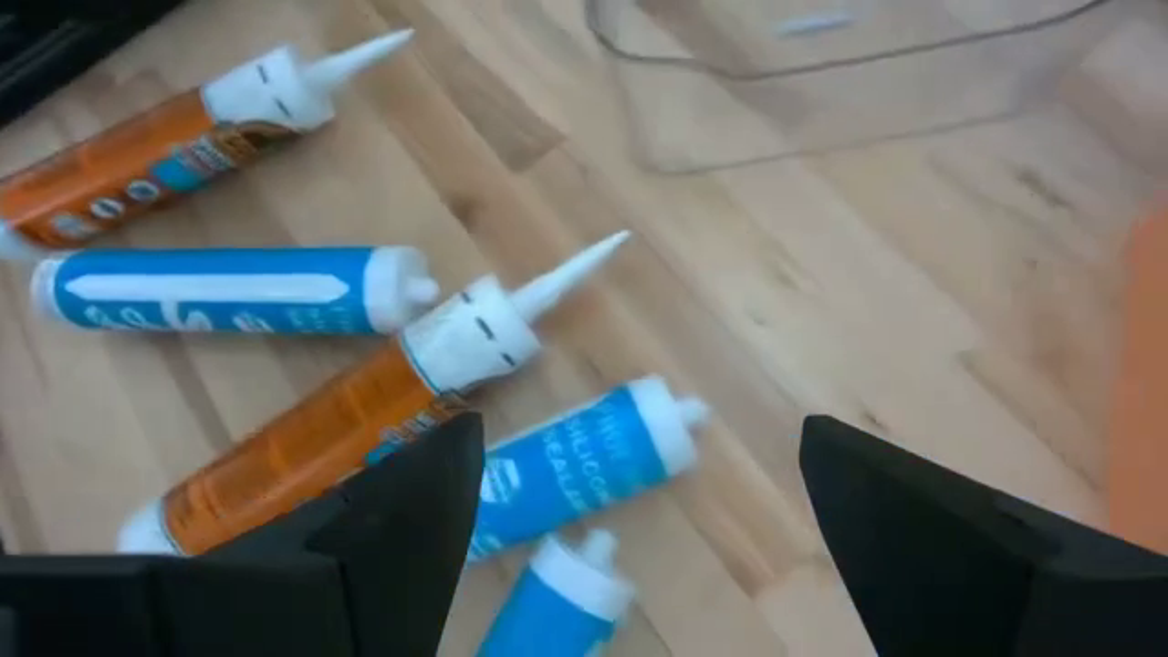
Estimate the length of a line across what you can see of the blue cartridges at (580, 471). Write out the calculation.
Actual size ≈ 4.6 cm
Endpoints: (555, 417), (599, 510)
Size in the image = √((599 − 555)² + (510 − 417)²) = 103 px
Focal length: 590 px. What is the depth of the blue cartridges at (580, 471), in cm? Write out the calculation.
Depth = focal length × actual size ÷ size in the image = 590 × 4.6 ÷ 103 = 26.3 cm
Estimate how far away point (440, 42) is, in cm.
39.7
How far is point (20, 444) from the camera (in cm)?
35.6
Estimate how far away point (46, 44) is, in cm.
42.4
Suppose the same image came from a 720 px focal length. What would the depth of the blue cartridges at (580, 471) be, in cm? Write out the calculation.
Depth = focal length × actual size ÷ size in the image = 720 × 4.6 ÷ 103 = 32.2 cm
